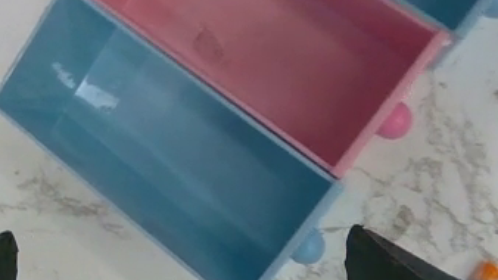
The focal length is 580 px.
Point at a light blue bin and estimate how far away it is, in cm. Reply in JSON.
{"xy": [211, 184], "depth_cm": 33.6}
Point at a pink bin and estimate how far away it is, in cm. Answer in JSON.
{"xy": [296, 40], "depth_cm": 32.2}
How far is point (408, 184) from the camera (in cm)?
30.9
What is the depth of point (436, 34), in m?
0.236
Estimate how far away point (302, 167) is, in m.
0.321
